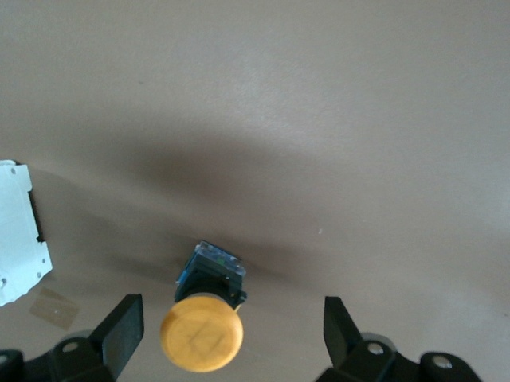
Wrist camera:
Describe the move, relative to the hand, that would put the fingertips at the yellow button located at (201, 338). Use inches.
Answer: Left by 0.6in, down by 0.2in and back by 0.9in.
